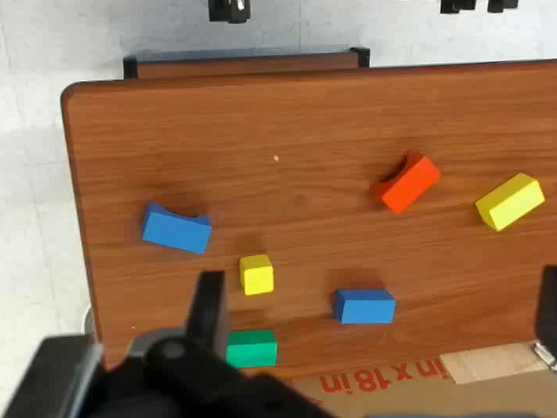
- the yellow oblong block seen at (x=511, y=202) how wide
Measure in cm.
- Roughly 4.3 centimetres
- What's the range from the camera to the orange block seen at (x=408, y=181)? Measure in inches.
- Roughly 23.6 inches
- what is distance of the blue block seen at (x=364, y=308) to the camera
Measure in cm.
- Roughly 64.1 centimetres
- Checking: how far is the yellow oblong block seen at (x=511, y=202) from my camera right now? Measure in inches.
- Roughly 25.1 inches
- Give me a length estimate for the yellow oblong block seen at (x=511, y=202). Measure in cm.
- Roughly 7.0 centimetres
